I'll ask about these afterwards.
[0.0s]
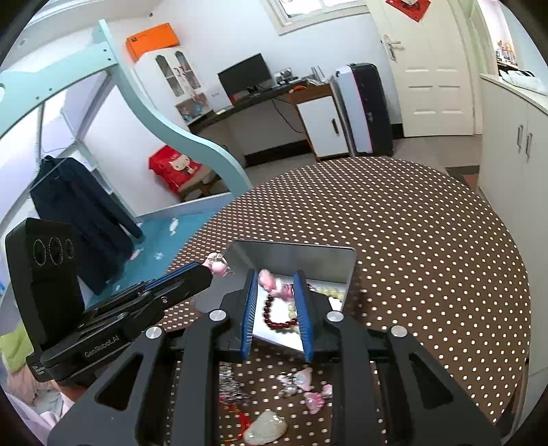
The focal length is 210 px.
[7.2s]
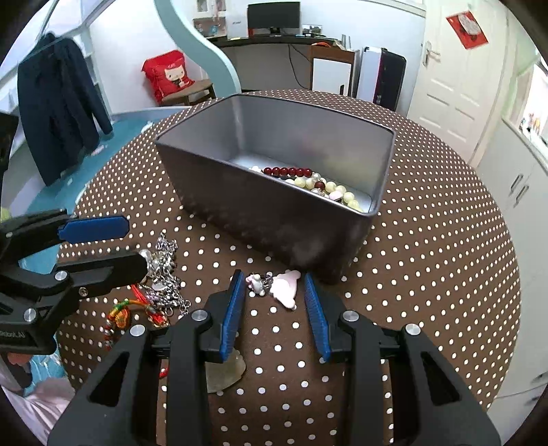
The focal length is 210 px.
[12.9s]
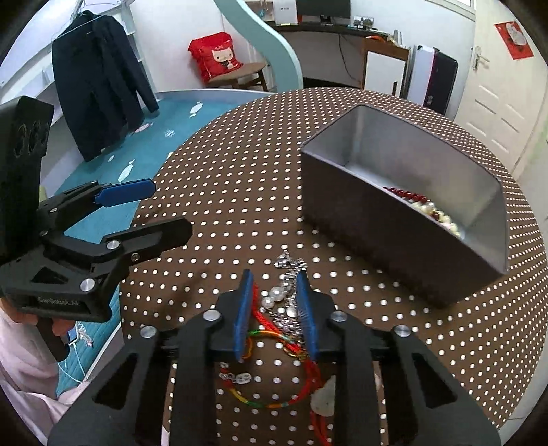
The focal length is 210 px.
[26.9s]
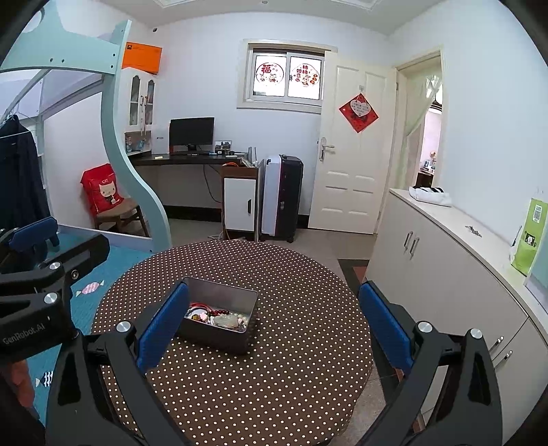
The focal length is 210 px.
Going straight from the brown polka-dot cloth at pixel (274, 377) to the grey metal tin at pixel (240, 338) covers 85 millimetres.
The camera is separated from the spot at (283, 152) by 2151 millimetres.
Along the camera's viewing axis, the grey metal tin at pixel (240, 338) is 267 millimetres out.
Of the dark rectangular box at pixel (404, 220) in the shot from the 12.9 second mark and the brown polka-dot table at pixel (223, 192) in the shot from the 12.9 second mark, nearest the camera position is the dark rectangular box.
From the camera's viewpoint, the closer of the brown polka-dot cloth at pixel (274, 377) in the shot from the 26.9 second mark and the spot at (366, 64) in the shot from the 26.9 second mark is the brown polka-dot cloth at pixel (274, 377) in the shot from the 26.9 second mark.
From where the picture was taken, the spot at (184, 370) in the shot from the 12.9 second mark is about 47 millimetres away.
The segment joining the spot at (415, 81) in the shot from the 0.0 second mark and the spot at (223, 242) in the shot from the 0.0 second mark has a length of 2032 millimetres.
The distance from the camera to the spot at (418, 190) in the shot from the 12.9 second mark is 164 millimetres.
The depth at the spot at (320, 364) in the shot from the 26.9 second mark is 280 millimetres.
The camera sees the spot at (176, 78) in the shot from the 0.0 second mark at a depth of 1567 millimetres.
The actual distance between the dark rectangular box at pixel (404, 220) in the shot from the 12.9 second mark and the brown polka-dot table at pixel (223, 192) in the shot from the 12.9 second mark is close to 156 millimetres.
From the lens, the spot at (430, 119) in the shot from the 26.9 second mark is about 3250 millimetres away.
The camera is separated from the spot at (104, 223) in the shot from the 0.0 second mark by 997 millimetres.
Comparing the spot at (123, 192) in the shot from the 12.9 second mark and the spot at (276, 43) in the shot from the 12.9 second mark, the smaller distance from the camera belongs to the spot at (123, 192) in the shot from the 12.9 second mark.
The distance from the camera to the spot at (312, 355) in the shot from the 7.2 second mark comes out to 101 millimetres.
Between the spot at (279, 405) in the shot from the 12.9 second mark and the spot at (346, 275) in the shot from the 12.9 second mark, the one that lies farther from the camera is the spot at (346, 275) in the shot from the 12.9 second mark.
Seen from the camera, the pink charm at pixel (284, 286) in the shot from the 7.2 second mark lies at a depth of 123 millimetres.
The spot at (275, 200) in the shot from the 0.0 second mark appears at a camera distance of 398 millimetres.
